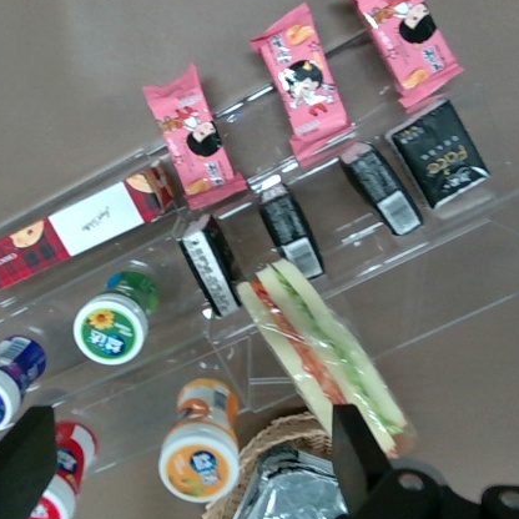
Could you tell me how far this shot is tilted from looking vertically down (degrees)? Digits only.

15

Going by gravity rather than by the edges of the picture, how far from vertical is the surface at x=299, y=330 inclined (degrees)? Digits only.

48

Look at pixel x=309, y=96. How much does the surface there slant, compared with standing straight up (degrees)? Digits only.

87

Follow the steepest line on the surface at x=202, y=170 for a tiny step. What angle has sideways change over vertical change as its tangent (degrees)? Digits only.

87

